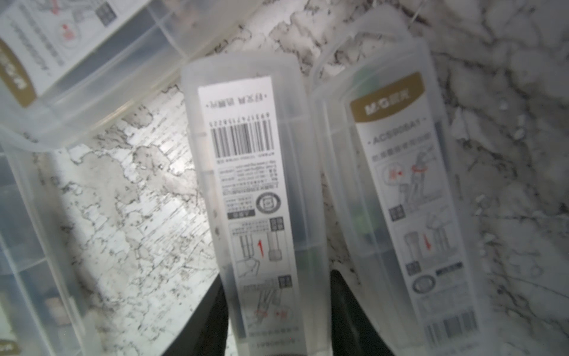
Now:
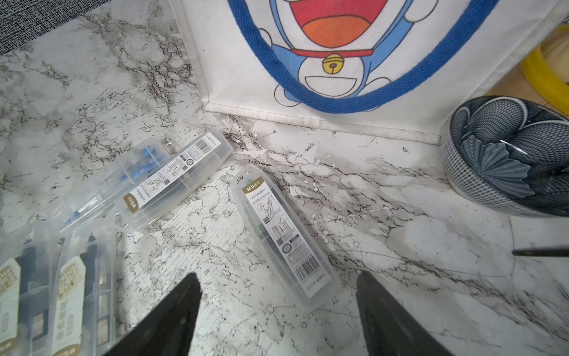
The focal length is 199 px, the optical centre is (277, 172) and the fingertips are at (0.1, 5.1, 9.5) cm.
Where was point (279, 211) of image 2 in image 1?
[437, 199]
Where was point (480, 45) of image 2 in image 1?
out of view
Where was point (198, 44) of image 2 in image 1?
out of view
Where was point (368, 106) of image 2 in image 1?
out of view
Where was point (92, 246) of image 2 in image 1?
out of view
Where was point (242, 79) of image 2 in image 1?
out of view
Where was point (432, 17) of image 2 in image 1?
out of view
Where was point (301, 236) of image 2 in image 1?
[465, 265]
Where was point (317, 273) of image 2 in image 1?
[467, 340]
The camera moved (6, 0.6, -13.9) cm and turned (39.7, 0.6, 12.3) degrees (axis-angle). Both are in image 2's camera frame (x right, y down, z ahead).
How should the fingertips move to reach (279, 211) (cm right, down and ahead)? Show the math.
In image 1: (437, 199)
Lens distortion: small
With the camera's turn undone = (437, 199) rotated by (-39.7, -0.6, -12.3) degrees = (509, 326)
Disparity in x = 509 - 279 = 230 px
Pixels from centre = 509 - 277 = 232 px
Depth = (focal length × move right - pixels from centre × move ahead) / disparity = (199 × 6 - 232 × (-13.9)) / 230 = (1194 - (-3224.8)) / 230 = 4418.8 / 230 = 19.2 cm
Right of the camera ≈ 0.2 cm
Down from the camera ≈ 3.5 cm
From the fingertips = (right, down, depth) - fingertips = (0.2, 3.5, 19.2) - (0.1, 5.1, 9.5) = (0.1, -1.6, 9.7) cm
Between the fingers? no
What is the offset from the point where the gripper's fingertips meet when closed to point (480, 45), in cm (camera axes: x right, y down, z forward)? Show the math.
In image 1: out of view, so can't triangulate
Depth by eye ≈ 16.5 cm
Right of the camera ≈ 16.9 cm
Down from the camera ≈ -9.8 cm
From the fingertips = (right, down, depth) - fingertips = (16.9, -9.8, 16.5) - (0.1, 5.1, 9.5) = (16.8, -14.9, 7.0) cm
Between the fingers? no
